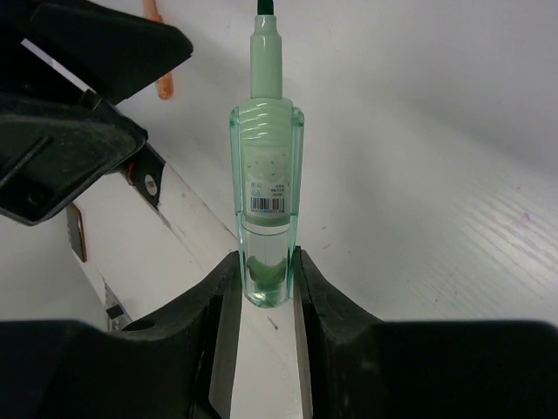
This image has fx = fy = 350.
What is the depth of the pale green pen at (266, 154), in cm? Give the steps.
Physical size ≈ 2.7 cm
Endpoints: (231, 154), (302, 154)
Apparent size = 302 − 231 = 71 px
Distance from the camera = focal length × physical size / apparent size = 350 × 2.7 / 71 = 13.3 cm
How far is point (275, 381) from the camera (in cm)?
41.5
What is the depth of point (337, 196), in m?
0.266
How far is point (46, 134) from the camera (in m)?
0.132
